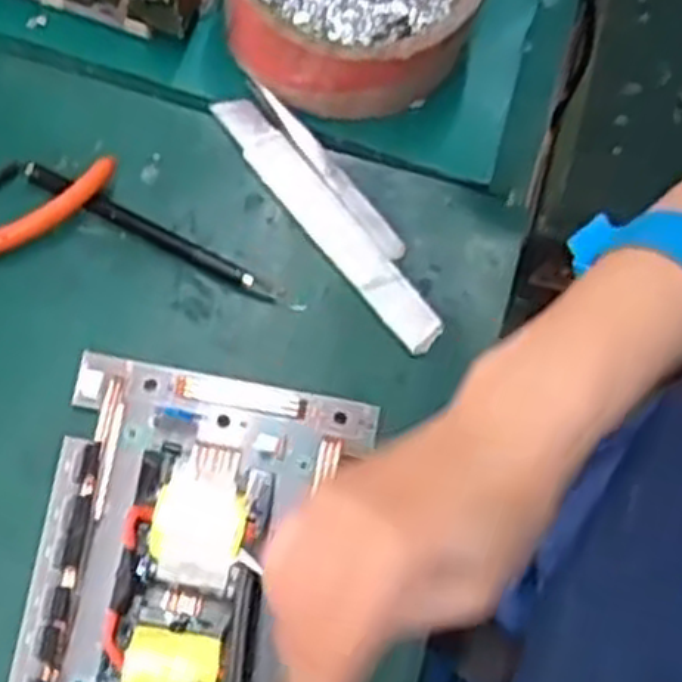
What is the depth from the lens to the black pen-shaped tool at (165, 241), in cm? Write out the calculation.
Opposite edges: (26, 166), (275, 295)
True size across the view ≈ 13.4 cm
Size in pixels = √((275 − 26)² + (295 − 166)²) = 280 px
Focal length ≈ 1030 px
Depth = focal length × true size / size in pixels = 1030 × 13.4 / 280 = 49.3 cm
